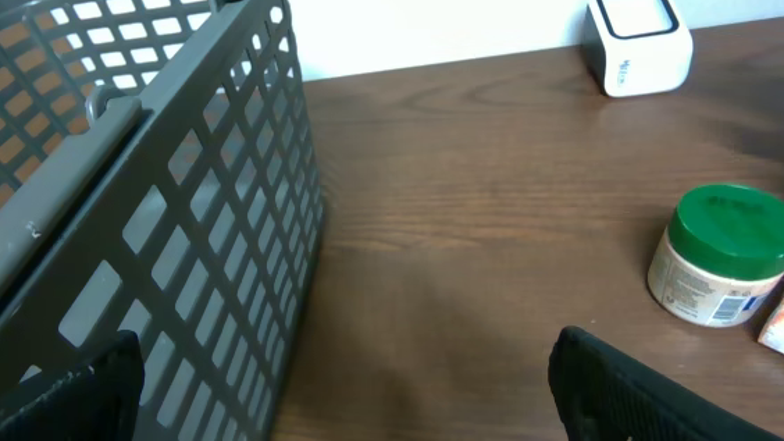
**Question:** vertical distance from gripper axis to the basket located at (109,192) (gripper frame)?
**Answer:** Shift 1.6 cm up to line up.

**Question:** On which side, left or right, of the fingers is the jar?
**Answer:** I'm going with right.

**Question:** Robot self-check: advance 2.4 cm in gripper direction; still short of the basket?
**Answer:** yes

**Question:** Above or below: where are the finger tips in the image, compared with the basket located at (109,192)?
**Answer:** The finger tips appear below the basket located at (109,192) in the image.

